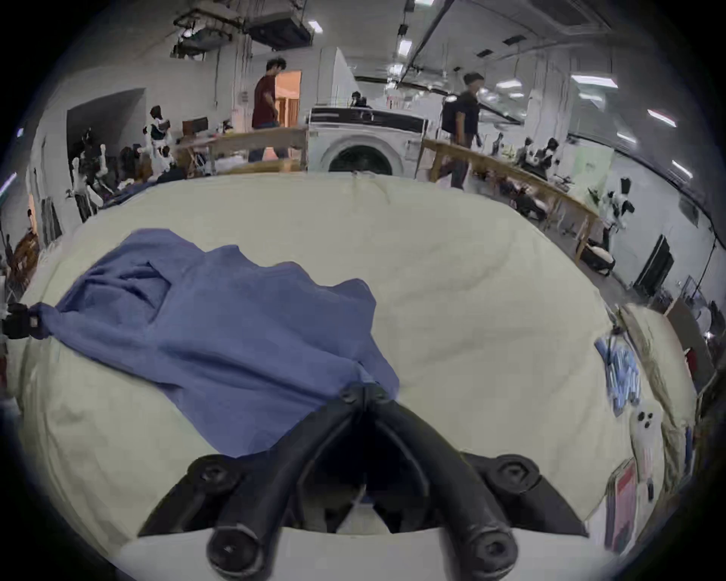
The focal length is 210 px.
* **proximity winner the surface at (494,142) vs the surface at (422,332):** the surface at (422,332)
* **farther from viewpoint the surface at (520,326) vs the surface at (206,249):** the surface at (206,249)
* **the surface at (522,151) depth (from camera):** 3.156 meters
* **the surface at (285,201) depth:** 0.424 meters
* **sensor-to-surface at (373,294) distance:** 0.250 meters
